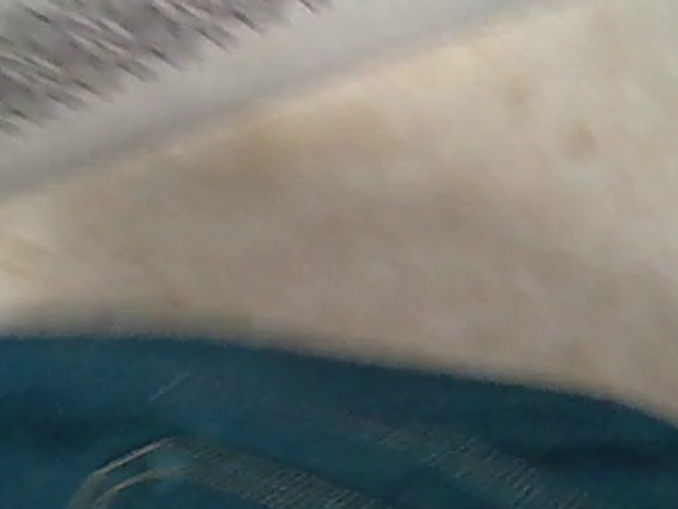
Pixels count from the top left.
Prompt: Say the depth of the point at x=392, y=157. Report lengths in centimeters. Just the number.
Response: 41.7

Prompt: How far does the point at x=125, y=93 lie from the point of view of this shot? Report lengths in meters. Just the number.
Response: 0.516

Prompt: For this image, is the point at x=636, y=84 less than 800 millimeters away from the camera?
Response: Yes

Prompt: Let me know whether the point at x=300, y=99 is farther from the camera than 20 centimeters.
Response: Yes

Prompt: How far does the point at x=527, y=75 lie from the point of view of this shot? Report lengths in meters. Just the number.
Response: 0.395

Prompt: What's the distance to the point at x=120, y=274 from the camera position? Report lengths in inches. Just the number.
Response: 19.3

